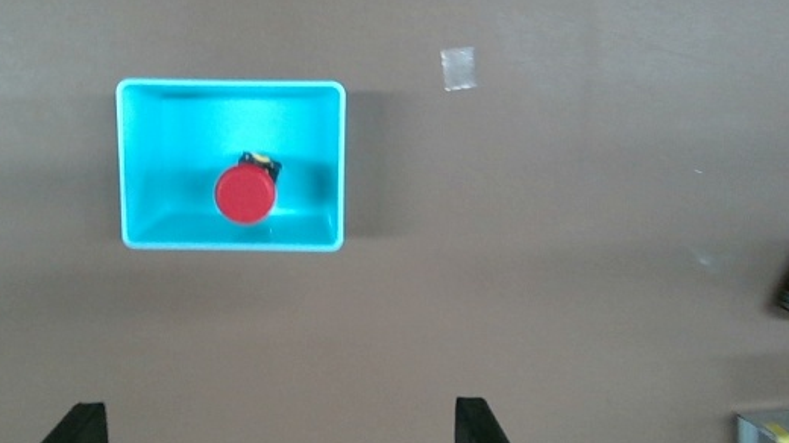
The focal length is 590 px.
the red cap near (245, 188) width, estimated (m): 0.038
